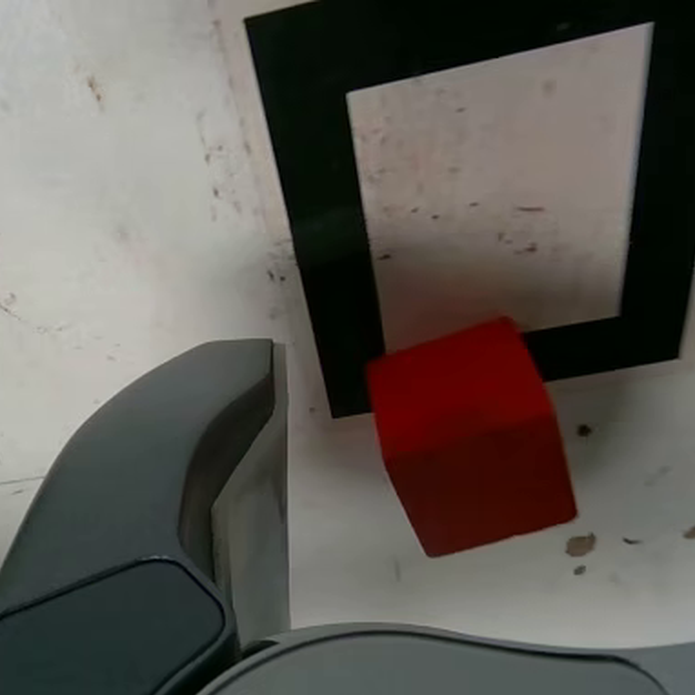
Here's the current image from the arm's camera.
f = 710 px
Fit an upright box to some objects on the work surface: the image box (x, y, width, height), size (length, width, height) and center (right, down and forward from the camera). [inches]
1. red cube: [368, 318, 209, 239], [1.5, 1.5, 1.6], [1.2, 0.9, 7.5] in

